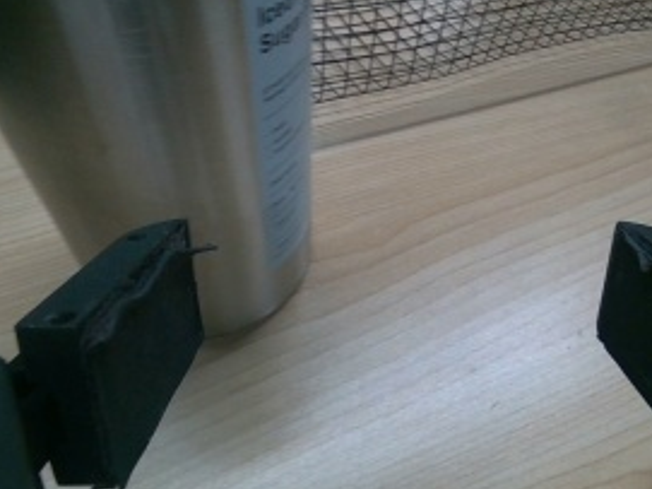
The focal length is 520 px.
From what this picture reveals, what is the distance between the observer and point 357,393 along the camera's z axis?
185 millimetres

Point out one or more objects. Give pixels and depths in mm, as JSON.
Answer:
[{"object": "tall steel tumbler", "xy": [147, 114], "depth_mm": 120}]

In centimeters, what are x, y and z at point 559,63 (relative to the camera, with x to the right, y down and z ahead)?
(14.7, -11.3, 31.9)

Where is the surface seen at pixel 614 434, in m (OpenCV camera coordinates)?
(0.103, 0.068, 0.176)

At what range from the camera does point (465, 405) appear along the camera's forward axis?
0.183 m

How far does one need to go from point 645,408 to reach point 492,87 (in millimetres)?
194

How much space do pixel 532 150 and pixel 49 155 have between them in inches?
8.78

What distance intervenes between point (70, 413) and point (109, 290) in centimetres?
1.7

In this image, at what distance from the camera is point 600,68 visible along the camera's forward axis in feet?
1.043

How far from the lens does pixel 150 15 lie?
10.4cm

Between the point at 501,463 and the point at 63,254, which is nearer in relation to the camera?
the point at 501,463

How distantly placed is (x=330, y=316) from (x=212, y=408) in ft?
0.179

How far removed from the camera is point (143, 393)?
0.266ft

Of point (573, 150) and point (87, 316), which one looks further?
point (573, 150)

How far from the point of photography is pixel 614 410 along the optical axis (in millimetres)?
182

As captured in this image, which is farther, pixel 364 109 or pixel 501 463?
pixel 364 109

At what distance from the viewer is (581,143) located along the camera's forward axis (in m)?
0.272

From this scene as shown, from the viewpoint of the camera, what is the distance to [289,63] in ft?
0.436
